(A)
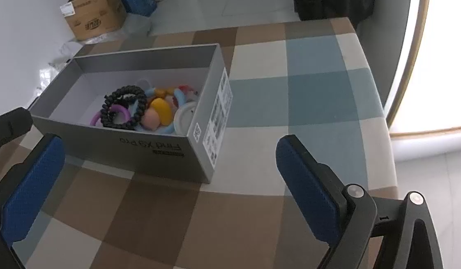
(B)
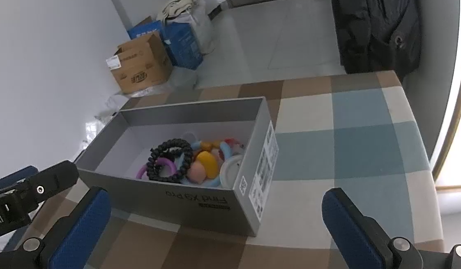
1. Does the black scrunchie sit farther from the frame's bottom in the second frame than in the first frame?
No
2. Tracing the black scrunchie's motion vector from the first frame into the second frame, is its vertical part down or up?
Down
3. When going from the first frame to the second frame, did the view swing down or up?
Up
